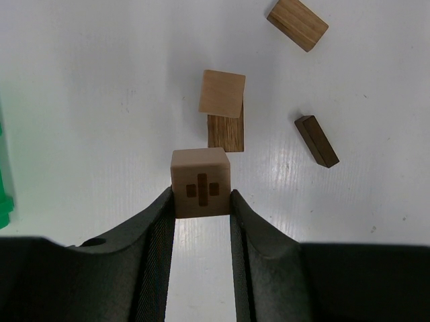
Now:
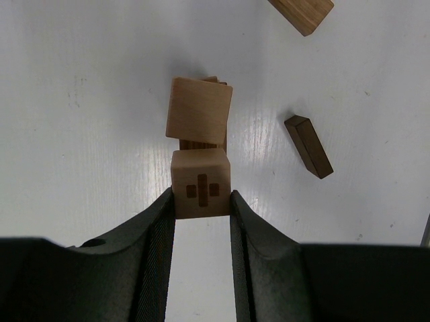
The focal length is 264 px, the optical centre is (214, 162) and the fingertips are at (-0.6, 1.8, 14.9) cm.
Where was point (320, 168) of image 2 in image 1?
[326, 157]
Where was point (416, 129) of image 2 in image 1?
[416, 126]
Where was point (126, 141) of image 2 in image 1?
[163, 141]
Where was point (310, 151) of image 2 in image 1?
[316, 143]
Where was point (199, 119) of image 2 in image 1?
[222, 98]
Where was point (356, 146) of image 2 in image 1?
[360, 142]
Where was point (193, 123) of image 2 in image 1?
[218, 101]
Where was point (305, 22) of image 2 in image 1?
[305, 40]
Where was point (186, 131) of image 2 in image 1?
[213, 107]
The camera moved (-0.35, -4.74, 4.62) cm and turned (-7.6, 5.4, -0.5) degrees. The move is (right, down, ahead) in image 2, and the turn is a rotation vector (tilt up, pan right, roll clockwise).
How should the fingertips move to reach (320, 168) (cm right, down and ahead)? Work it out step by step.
Same point in image 1: (326, 157)
Lens distortion: small
Corrected for the turn = (326, 157) rotated by (7.6, -5.4, 0.5) degrees = (299, 123)
Parallax in y = 123 - 168 = -45 px
Pixels from centre = 123 - 162 = -39 px
Depth = (focal length × move down - pixels from centre × move ahead) / parallax = (264 × (-4.74) - (-39) × 4.62) / (-45) = (-1251.36 - (-180.18)) / (-45) = -1071.18 / (-45) = 23.8 cm
Right of the camera = (x - centre x) × depth / focal length = (320 - 214) × 23.8 / 264 = 9.6 cm
Down from the camera = (y - centre y) × depth / focal length = (168 - 162) × 23.8 / 264 = 0.5 cm
From the fingertips = (right, down, depth) - fingertips = (9.6, 0.5, 23.8) - (-0.6, 1.8, 14.9) = (10.2, -1.3, 8.9) cm
Between the fingers? no
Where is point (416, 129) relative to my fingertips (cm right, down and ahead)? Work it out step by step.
Same point in image 1: (416, 126)
Lens distortion: small
Corrected for the turn = (416, 126) rotated by (7.6, -5.4, 0.5) degrees = (384, 95)
Parallax in y = 95 - 129 = -34 px
Pixels from centre = 95 - 162 = -67 px
Depth = (focal length × move down - pixels from centre × move ahead) / parallax = (264 × (-4.74) - (-67) × 4.62) / (-34) = (-1251.36 - (-309.54)) / (-34) = -941.82 / (-34) = 27.7 cm
Right of the camera ≈ 21.6 cm
Down from the camera ≈ -3.6 cm
From the fingertips = (right, down, depth) - fingertips = (21.6, -3.6, 27.7) - (-0.6, 1.8, 14.9) = (22.2, -5.4, 12.8) cm
Between the fingers? no
